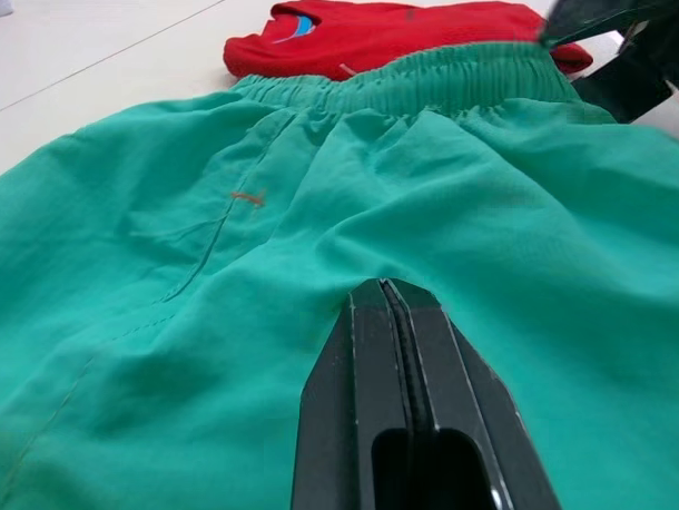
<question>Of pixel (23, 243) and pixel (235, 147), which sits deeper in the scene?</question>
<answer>Pixel (235, 147)</answer>
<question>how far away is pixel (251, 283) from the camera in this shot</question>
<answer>0.101 m</answer>
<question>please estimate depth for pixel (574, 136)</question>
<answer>0.133 m</answer>
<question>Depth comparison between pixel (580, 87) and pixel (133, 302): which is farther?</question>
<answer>Pixel (580, 87)</answer>
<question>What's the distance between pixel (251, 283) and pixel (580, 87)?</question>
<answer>0.169 m</answer>
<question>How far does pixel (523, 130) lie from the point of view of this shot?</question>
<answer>0.145 m</answer>
